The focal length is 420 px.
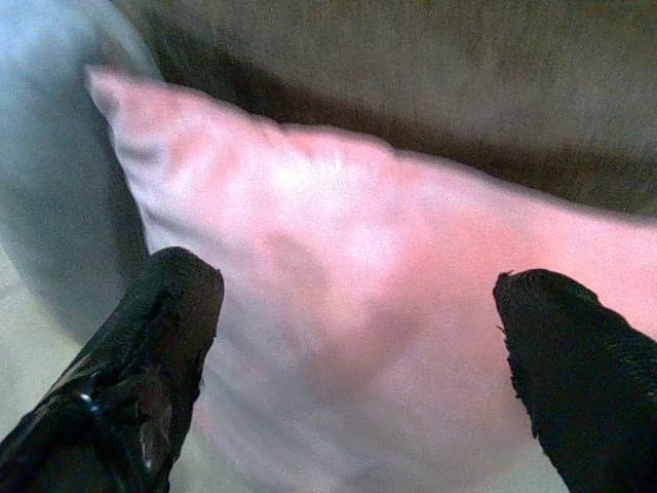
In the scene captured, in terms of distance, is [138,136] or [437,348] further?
[138,136]

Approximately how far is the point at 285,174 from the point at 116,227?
0.164 m

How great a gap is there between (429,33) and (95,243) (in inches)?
9.76

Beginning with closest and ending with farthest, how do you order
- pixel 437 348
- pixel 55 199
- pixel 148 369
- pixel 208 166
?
1. pixel 148 369
2. pixel 437 348
3. pixel 208 166
4. pixel 55 199

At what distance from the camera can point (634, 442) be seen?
61 mm

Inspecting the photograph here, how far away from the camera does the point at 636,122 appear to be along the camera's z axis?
6.24 inches

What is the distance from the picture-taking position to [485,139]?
0.173 metres

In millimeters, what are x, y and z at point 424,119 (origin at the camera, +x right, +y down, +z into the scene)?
(42, -52, 178)

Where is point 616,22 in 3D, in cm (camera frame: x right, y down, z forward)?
(10.5, -8.0, 15.2)

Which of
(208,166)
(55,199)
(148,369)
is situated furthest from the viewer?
(55,199)

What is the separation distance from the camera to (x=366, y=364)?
0.543 ft

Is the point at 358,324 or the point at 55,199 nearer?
the point at 358,324

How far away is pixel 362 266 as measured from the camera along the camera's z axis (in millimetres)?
162

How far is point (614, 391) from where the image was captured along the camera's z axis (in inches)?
2.56

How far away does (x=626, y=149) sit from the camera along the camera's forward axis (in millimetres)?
166

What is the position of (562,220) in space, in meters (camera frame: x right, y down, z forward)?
(0.088, -0.008, 0.156)

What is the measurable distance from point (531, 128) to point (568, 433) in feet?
0.418

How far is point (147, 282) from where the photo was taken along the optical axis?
0.079 metres

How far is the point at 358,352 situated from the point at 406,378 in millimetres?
20

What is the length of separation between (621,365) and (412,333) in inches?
3.63

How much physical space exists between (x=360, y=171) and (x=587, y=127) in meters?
0.090

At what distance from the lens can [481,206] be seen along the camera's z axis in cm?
15.9
